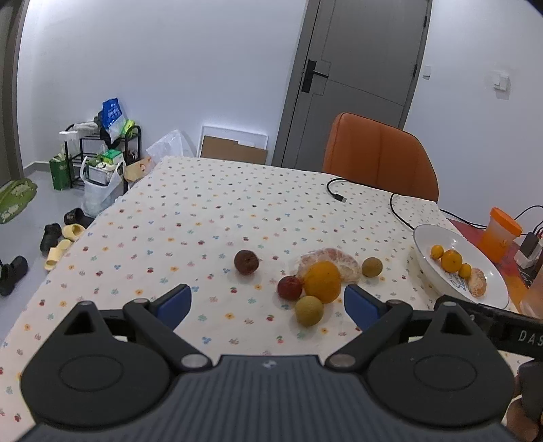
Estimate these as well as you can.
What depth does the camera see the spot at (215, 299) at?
22.3 centimetres

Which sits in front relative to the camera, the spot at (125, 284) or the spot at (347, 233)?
the spot at (125, 284)

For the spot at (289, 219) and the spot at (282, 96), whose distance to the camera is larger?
the spot at (282, 96)

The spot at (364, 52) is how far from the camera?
128.8 centimetres

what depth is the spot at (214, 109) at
151.7 centimetres

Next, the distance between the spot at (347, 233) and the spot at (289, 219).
9.0 centimetres

